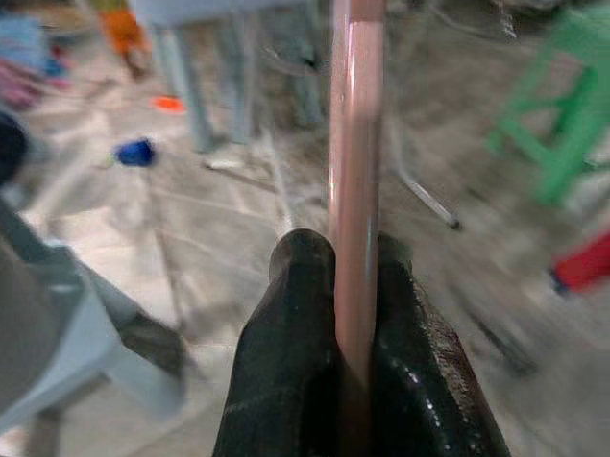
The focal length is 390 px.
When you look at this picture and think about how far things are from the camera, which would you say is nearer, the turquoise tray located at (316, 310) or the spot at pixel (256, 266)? I don't see any turquoise tray in this image.
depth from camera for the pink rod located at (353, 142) ~2.5 inches.
